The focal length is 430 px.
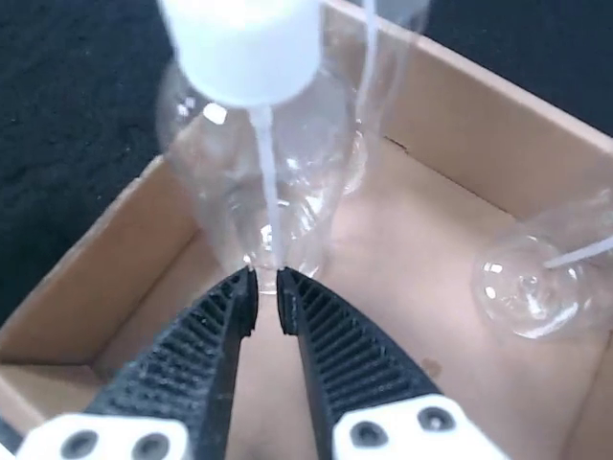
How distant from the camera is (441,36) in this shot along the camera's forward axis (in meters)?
0.205

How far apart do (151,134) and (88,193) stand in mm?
34

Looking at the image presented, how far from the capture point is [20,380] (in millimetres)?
110

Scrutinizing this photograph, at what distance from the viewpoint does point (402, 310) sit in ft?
0.543

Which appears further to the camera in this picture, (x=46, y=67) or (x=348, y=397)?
(x=46, y=67)

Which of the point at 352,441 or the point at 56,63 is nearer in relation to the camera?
the point at 352,441

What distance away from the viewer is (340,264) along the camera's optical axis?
171 mm

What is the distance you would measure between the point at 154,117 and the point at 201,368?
12.6 cm

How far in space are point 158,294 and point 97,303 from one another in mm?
28

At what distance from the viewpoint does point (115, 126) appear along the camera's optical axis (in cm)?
18.3

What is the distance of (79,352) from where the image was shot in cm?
14.2

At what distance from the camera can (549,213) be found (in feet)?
0.540

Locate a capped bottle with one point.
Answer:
(258, 172)

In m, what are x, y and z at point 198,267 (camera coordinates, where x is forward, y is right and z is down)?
(0.166, -0.039, 0.016)

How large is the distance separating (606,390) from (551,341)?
23 millimetres

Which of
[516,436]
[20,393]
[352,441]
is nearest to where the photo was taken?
[352,441]

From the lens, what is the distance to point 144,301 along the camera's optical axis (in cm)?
16.1

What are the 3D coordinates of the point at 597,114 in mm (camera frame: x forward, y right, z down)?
(198, 134, -50)
